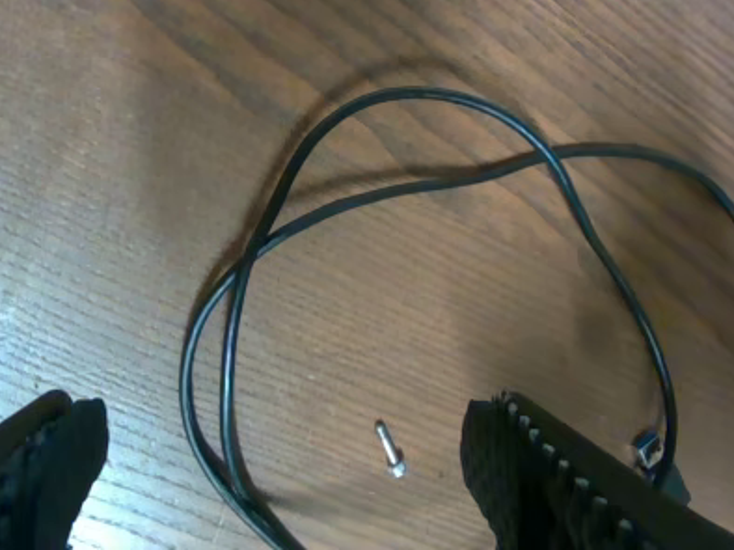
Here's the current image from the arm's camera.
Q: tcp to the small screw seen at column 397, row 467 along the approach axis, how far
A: 106mm
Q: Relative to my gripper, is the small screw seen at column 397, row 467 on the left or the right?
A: right
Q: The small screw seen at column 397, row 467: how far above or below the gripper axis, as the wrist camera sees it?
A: 129mm down
